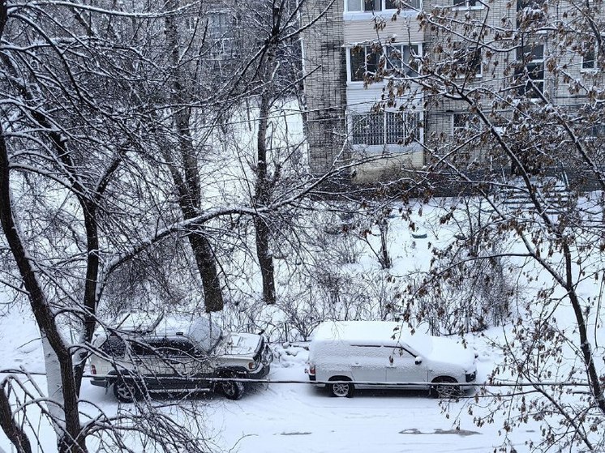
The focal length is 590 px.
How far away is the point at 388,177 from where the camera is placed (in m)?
15.6

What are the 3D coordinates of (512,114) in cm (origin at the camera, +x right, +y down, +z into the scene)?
(296, -158, 837)

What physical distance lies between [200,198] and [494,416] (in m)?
7.17

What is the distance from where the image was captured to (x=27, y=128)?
7.10 meters

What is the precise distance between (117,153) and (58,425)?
99.8 inches

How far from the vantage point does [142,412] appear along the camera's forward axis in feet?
18.0

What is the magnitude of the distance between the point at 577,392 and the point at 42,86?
257 inches

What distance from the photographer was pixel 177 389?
10.6 metres

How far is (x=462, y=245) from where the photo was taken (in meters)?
7.00

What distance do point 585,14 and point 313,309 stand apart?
1017 centimetres

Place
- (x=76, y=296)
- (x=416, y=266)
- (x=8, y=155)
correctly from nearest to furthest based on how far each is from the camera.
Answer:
(x=8, y=155)
(x=76, y=296)
(x=416, y=266)

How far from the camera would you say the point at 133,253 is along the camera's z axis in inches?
236

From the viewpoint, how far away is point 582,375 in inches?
520

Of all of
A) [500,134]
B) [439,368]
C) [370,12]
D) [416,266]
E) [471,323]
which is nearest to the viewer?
[500,134]

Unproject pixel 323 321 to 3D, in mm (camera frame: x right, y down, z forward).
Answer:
(480, 2201, 13727)

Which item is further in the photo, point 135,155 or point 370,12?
point 370,12

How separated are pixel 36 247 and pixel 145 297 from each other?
2003mm

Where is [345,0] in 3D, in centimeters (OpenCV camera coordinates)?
(153, -815, 2133)

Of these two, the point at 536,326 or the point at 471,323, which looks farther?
the point at 471,323

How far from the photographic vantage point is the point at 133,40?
27.6 feet

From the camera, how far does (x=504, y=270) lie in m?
15.2

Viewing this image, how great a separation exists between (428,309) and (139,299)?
4.88 meters

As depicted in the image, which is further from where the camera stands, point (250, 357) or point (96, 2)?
point (250, 357)
